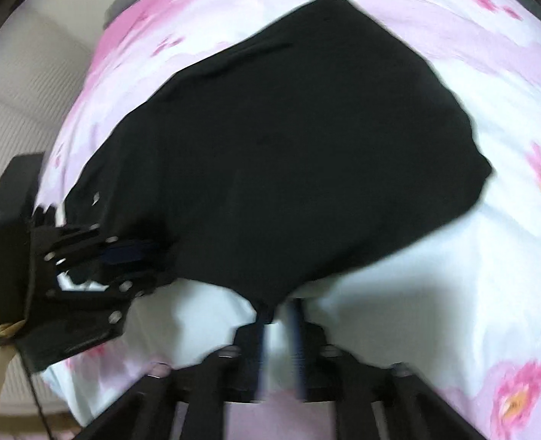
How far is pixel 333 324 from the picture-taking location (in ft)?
0.410

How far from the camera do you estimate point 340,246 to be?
12.1 centimetres

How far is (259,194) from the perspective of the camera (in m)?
0.144

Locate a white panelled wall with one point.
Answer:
[16, 106]

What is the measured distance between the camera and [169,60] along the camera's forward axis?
0.281 metres

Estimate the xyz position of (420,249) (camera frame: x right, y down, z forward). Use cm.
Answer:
(8.7, 1.5, 11.7)

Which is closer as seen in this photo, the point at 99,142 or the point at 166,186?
the point at 166,186

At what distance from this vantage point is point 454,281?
10.4 centimetres

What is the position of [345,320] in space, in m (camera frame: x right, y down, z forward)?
(0.043, 0.057, 0.123)

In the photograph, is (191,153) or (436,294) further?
(191,153)

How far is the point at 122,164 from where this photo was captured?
202 millimetres

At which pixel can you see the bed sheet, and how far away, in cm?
(446, 285), 10.6 cm

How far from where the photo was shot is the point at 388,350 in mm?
109

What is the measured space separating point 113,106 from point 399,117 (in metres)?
0.464

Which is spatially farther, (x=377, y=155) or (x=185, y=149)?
(x=185, y=149)

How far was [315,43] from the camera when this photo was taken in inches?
6.38

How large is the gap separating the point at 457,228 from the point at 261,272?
12.2 centimetres

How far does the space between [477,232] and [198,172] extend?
19.3cm

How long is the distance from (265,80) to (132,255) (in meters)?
0.174
